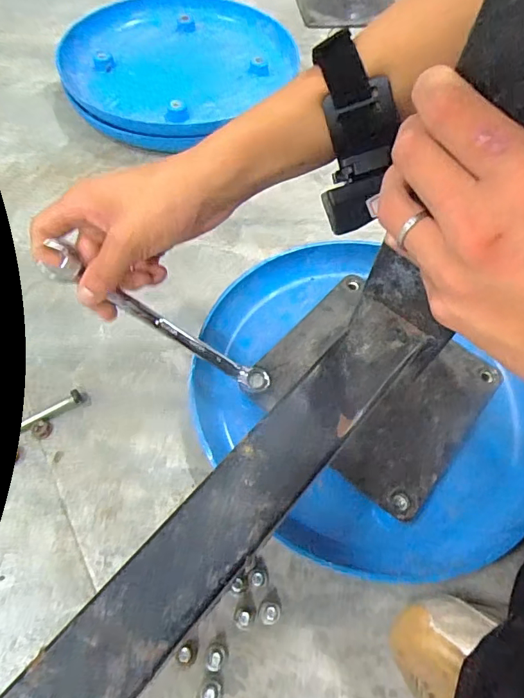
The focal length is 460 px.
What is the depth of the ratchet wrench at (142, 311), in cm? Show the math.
Opposite edges: (44, 243), (267, 389)
Actual size across the line of sight ≈ 19.2 cm
Apparent size = √((267 - 44)² + (389 - 243)²) = 267 px
Distance from the camera = focal length × actual size / apparent size = 460 × 19.2 / 267 = 33.1 cm
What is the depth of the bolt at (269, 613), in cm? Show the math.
Opposite edges: (269, 601), (269, 626)
Actual size across the line of sight ≈ 1.7 cm
Apparent size = 626 - 601 = 25 px
Distance from the camera = focal length × actual size / apparent size = 460 × 1.7 / 25 = 31.3 cm
